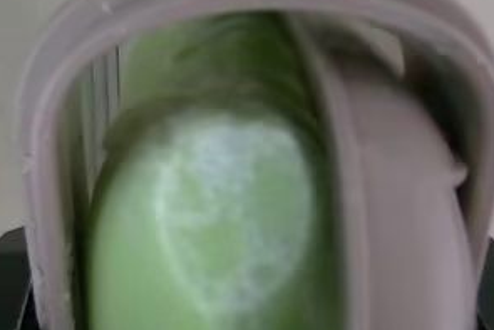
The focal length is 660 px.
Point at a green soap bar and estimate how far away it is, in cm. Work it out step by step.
Position in the image: (213, 273)
Edges: (87, 295), (338, 278)
Size in the image = √((338 − 87)² + (295 − 278)²) = 252 px
True size ≈ 2.2 cm
Depth = focal length × true size / size in the image = 660 × 2.2 / 252 = 5.8 cm
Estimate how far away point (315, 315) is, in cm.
5.5
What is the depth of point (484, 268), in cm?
7.2
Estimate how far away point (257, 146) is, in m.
0.055
